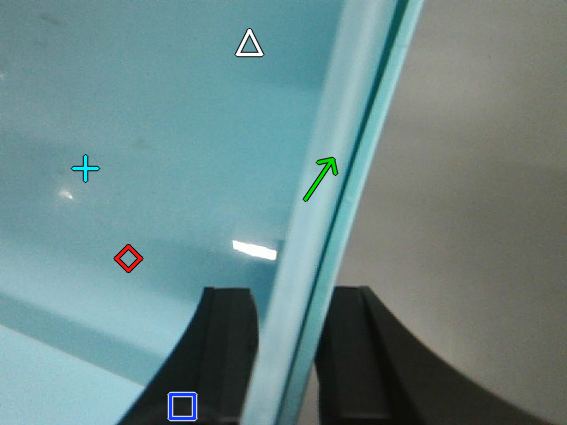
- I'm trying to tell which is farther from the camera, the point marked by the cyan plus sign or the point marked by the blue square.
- the point marked by the cyan plus sign
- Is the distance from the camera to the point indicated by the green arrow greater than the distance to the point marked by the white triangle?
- nope
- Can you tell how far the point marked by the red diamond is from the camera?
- 22.8 centimeters
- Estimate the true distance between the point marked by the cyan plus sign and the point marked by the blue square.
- 18.1 centimeters
